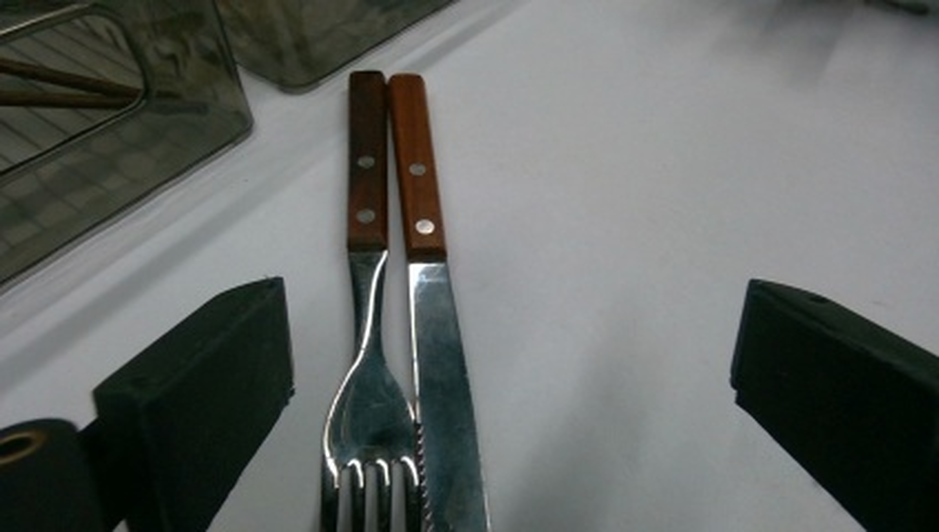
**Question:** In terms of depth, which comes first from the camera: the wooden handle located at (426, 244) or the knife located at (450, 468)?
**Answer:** the knife

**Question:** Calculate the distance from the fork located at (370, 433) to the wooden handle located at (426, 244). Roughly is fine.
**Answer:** 2 in

